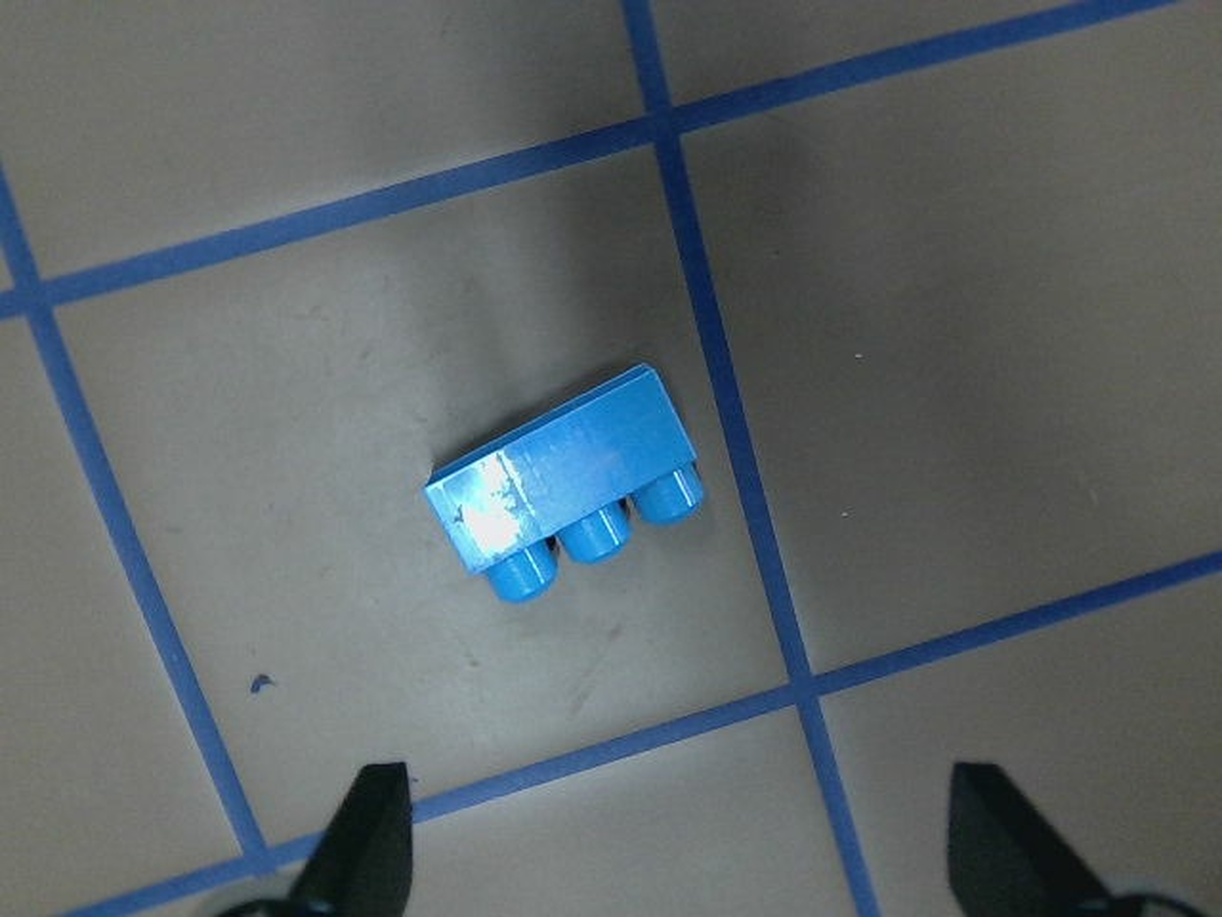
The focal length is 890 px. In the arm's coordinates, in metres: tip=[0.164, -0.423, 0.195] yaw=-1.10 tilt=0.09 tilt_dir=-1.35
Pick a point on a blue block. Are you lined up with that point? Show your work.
Blue block: at (558, 476)
Where the gripper would land: (610, 551)
Offset right in the image ≈ -0.019 m
Offset up in the image ≈ 0.031 m
Image right, in the arm's axes = (cos(yaw), sin(yaw)) = (cos(-1.10), sin(-1.10)) = (0.454, -0.891)
Image up, in the arm's axes = (-sin(yaw), cos(yaw)) = (0.891, 0.454)
Move = offset right × image right + offset up × image up = -0.019 × (0.454, -0.891) + 0.031 × (0.891, 0.454) = (0.019, 0.031) m
New position = tip + move = (0.164, -0.423) + (0.019, 0.031) = (0.183, -0.392) m
Length of the move = √(0.019² + 0.031²) = 0.036 m
Lined up (within 0.02 m)? 0.036 ≥ 0.02, so no
